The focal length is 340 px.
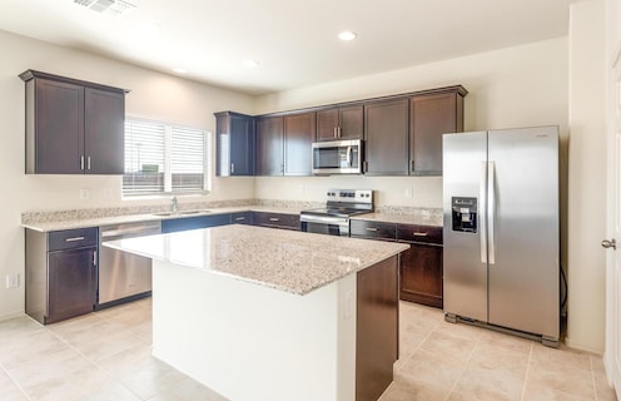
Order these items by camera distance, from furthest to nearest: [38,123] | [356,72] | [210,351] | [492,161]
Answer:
[356,72] > [38,123] > [492,161] > [210,351]

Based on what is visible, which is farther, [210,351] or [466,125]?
[466,125]

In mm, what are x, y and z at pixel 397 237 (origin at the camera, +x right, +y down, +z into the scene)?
(985, 406, 3730)

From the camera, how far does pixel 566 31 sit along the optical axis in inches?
117

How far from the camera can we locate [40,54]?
3.76 meters

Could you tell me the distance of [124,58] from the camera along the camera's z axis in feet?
13.7

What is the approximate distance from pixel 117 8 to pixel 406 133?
2983mm

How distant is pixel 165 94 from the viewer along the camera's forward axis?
477cm

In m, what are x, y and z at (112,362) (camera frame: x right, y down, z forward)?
(-1.46, 1.20, 2.75)

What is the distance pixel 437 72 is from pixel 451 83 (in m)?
0.25

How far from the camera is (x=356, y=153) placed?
4.28 m

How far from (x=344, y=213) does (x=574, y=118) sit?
2550mm

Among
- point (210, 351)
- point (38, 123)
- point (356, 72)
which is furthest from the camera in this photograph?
point (356, 72)

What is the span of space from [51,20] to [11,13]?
27cm

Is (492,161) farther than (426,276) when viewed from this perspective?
No

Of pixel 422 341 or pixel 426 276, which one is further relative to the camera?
pixel 426 276

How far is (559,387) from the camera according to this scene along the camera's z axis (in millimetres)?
2164

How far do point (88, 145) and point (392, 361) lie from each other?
3.69 metres

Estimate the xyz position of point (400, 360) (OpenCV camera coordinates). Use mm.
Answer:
(701, 1222, 2611)

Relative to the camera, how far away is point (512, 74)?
11.3 ft

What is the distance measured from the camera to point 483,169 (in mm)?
2900

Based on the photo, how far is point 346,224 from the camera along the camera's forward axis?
13.5 feet

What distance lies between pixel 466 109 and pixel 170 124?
391 cm
